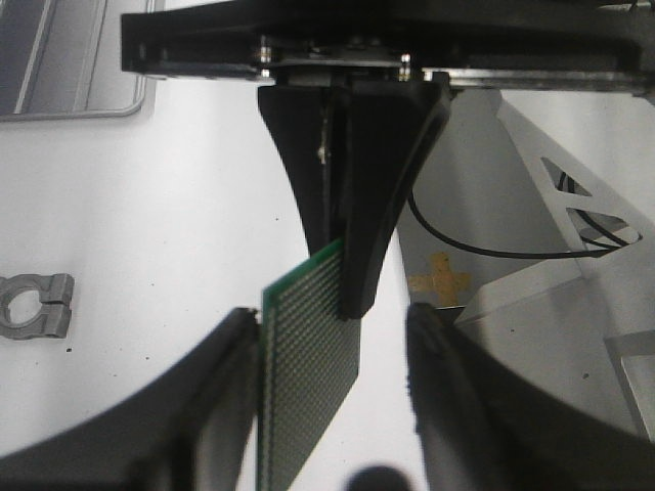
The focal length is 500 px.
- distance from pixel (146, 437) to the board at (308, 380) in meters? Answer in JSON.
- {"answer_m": 0.070}
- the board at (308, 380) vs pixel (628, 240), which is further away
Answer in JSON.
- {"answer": "pixel (628, 240)"}
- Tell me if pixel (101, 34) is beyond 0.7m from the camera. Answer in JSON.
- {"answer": false}
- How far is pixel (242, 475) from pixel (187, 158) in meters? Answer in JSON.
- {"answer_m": 0.224}
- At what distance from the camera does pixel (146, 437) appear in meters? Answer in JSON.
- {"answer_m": 0.069}
